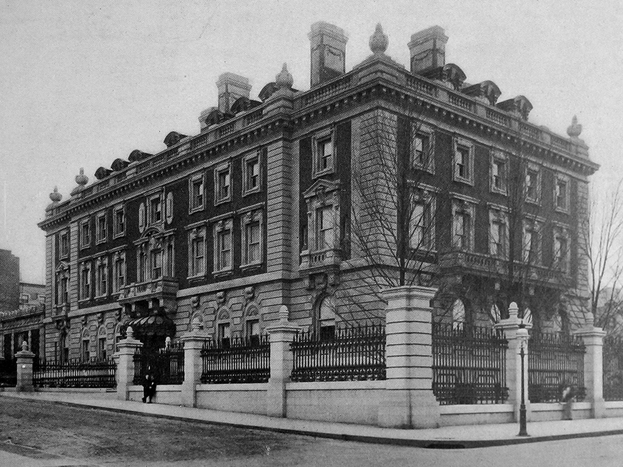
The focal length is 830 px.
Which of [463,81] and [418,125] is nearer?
[418,125]

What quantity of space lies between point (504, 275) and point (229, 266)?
13117mm

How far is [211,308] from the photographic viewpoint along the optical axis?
40.6m

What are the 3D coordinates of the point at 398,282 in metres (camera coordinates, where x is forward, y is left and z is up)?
(31.64, -3.33, -1.86)

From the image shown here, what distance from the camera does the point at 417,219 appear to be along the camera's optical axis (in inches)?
1320

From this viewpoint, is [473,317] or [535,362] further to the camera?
[473,317]

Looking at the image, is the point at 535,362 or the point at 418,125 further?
the point at 418,125

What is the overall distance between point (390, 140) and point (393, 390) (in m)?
13.7

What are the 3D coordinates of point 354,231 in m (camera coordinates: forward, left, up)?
(31.64, -1.63, 0.07)

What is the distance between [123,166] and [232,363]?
95.5 ft

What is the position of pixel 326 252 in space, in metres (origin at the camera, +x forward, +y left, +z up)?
(33.62, -0.60, -0.77)

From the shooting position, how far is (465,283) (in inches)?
1328

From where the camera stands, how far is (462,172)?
36345mm

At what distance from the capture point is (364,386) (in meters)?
19.7

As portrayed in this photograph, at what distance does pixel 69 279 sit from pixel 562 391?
40238 mm

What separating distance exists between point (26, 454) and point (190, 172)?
2950cm

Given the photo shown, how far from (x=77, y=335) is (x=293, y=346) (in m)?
34.2

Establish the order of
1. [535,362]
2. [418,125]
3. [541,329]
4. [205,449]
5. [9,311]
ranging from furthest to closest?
[9,311] > [541,329] > [418,125] > [535,362] > [205,449]

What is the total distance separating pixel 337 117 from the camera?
34.2 m

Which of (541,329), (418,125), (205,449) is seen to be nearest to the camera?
(205,449)

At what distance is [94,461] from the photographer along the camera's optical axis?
44.4 feet

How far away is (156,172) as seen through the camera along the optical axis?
149 feet

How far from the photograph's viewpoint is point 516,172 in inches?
1189
